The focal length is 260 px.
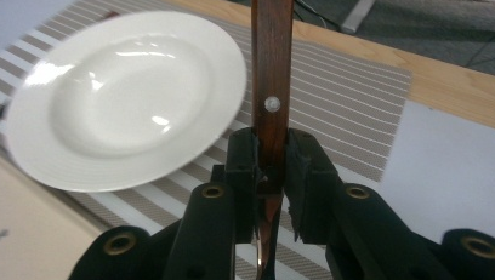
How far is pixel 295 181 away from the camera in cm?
8.1

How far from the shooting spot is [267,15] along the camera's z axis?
79mm

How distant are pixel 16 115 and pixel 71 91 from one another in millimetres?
51

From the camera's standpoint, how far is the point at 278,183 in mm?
91

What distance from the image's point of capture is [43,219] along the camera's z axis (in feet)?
0.676

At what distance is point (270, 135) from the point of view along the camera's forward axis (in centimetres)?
8.7

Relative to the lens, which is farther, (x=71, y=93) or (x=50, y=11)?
(x=50, y=11)

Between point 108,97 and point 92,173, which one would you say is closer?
point 92,173

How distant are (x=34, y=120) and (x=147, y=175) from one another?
12.7cm

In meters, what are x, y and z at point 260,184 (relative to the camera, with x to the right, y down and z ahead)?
(0.004, 0.015, 0.090)

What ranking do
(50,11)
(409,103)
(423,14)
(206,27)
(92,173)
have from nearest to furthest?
(92,173), (409,103), (206,27), (50,11), (423,14)

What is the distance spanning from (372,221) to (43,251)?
233 mm

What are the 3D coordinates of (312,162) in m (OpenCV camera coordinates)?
(0.018, 0.007, 0.075)

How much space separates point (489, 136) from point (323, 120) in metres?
0.141

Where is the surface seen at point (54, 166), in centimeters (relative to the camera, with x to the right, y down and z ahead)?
(-14.8, 2.0, 19.8)

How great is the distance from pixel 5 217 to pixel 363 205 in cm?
26.9

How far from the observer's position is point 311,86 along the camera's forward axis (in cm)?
27.0

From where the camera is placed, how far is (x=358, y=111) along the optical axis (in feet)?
0.823

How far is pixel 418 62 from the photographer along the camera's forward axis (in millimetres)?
310

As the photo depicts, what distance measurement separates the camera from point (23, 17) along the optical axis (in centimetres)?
36.2

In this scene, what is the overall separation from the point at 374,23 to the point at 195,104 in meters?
1.350

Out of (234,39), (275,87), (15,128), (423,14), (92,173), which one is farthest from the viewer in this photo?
(423,14)

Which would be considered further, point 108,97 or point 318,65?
point 318,65
